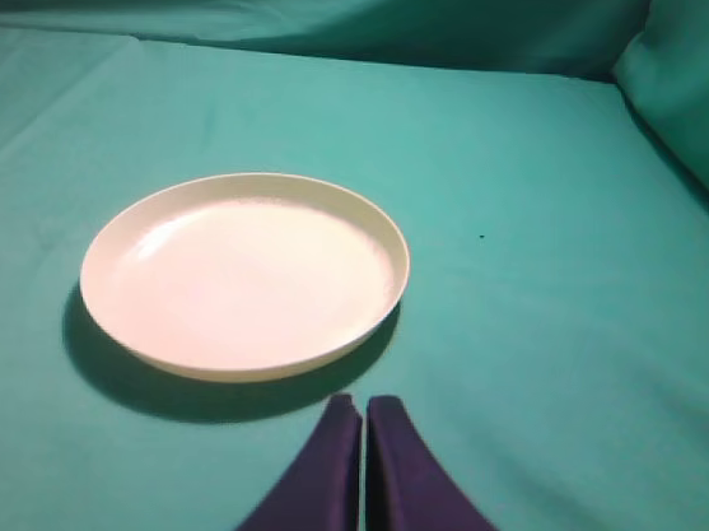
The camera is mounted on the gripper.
Point 74,480 is at a depth of 10.6 in.
Between point 358,169 and point 49,485, the one that lies farther from the camera is point 358,169.
Taking depth into account, point 546,401 and point 74,480 are 8.6 in apart.
The distance from the camera to point 546,401 is 12.2 in.
Point 642,363 sits 13.1 in from the camera.
